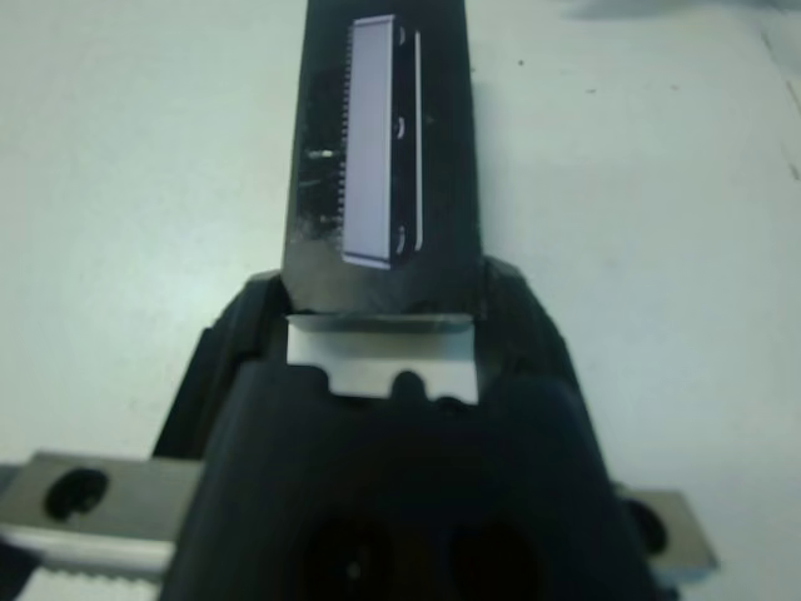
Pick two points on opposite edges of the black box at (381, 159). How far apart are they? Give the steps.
Physical size ≈ 5.5 cm
Opposite edges: (293, 159), (474, 159)
Size in the image = 474 − 293 = 181 px
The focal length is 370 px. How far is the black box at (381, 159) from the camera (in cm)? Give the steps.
Depth = focal length × physical size ÷ size in the image = 370 × 5.5 ÷ 181 = 11.2 cm
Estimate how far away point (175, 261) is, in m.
0.14
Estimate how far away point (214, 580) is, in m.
0.04
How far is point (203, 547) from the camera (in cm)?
3.8
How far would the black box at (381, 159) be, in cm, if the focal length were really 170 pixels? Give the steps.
Depth = focal length × physical size ÷ size in the image = 170 × 5.5 ÷ 181 = 5.2 cm
